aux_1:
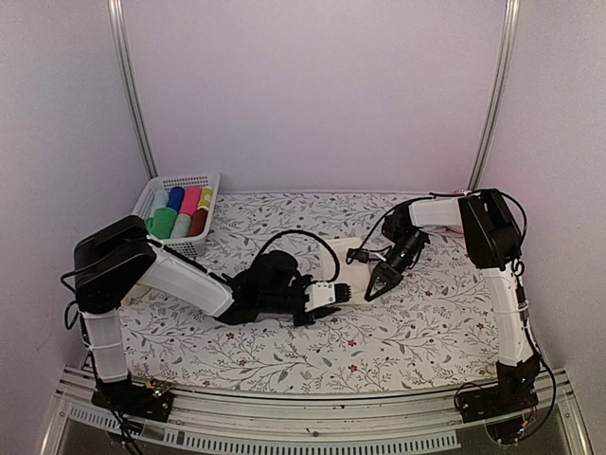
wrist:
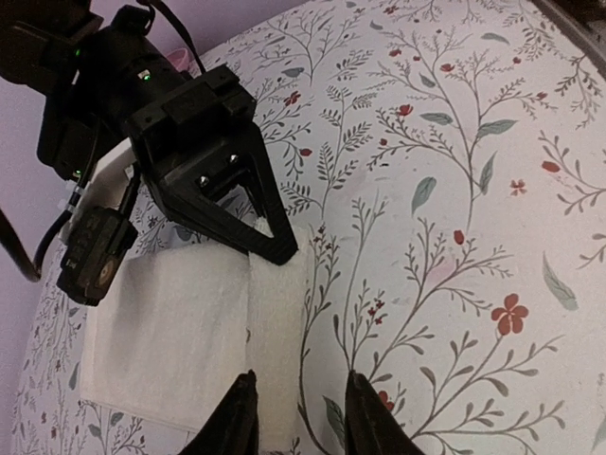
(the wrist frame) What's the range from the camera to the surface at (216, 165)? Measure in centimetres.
16.7 cm, roughly.
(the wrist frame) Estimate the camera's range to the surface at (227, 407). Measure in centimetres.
Its depth is about 7.1 cm.
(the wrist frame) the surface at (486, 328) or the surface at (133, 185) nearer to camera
The surface at (486, 328) is closest.
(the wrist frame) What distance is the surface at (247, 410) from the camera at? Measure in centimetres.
The depth is 7.4 cm.
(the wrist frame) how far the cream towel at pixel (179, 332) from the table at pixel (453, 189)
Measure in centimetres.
19.2 cm
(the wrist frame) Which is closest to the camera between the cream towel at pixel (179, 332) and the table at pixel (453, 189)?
The table is closest.
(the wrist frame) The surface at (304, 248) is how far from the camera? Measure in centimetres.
Estimated at 19.4 cm.
